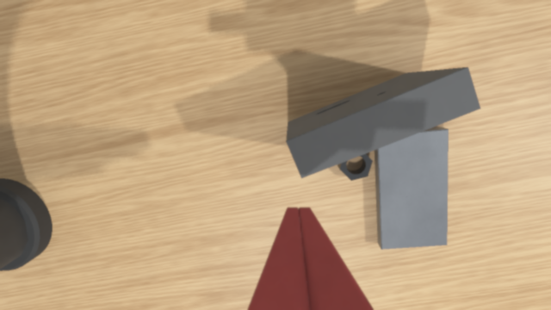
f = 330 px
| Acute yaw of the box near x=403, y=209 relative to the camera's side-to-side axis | 84° |
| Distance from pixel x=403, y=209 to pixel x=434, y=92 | 0.14 meters |
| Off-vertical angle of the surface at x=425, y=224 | 90° |
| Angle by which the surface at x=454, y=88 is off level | 0° |
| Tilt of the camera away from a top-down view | 13° |
